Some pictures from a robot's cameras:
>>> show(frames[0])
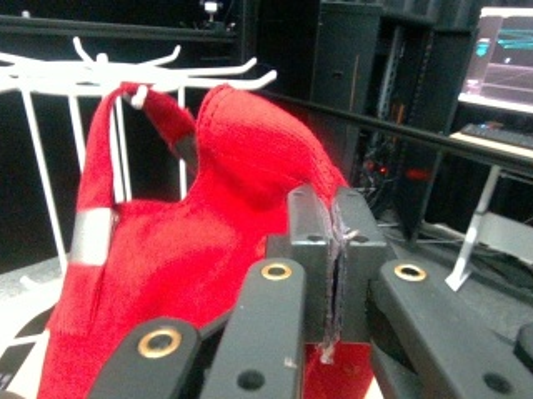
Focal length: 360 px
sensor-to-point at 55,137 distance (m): 1.4
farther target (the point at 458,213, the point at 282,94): point at 458,213
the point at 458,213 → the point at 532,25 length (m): 1.1
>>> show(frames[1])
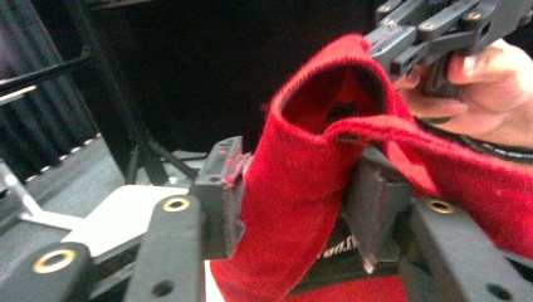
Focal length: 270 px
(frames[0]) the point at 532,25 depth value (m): 1.2
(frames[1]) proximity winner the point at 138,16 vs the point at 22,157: point at 138,16
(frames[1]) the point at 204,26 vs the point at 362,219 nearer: point at 362,219
